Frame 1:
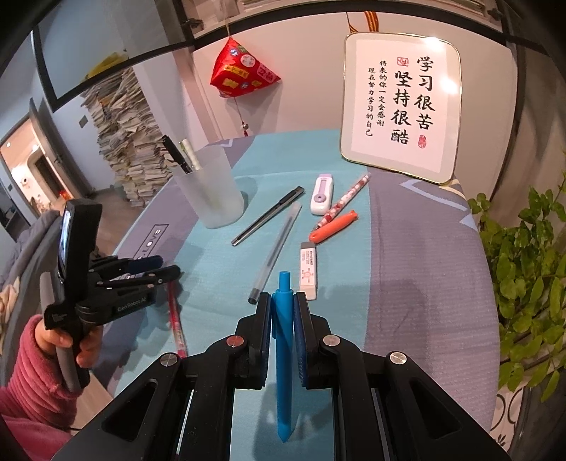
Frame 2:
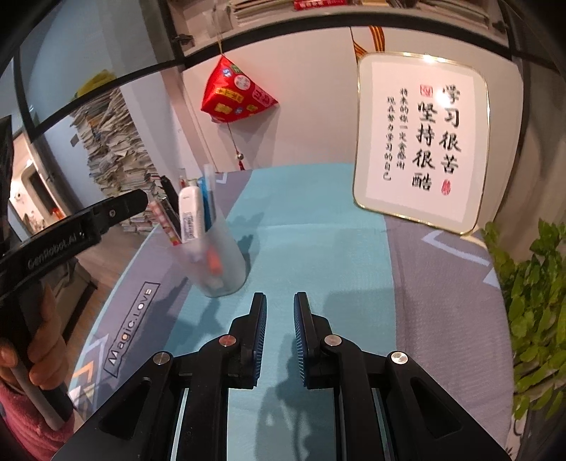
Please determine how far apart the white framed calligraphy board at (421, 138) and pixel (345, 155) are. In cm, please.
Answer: Approx. 38.9cm.
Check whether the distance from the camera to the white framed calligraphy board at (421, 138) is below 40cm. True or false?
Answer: True.
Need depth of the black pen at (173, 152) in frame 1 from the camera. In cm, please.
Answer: Approx. 24.8cm.
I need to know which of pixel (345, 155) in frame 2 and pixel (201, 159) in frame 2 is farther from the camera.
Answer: Pixel (201, 159) in frame 2.
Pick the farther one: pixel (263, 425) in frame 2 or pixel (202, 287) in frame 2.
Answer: Pixel (202, 287) in frame 2.
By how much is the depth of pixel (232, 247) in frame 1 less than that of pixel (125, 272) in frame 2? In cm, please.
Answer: 5.7cm.
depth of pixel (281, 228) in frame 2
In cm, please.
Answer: Approx. 31.7cm.
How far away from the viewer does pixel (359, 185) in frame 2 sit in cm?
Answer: Approx. 29.6cm.
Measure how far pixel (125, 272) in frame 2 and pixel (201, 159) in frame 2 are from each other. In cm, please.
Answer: Approx. 50.7cm.
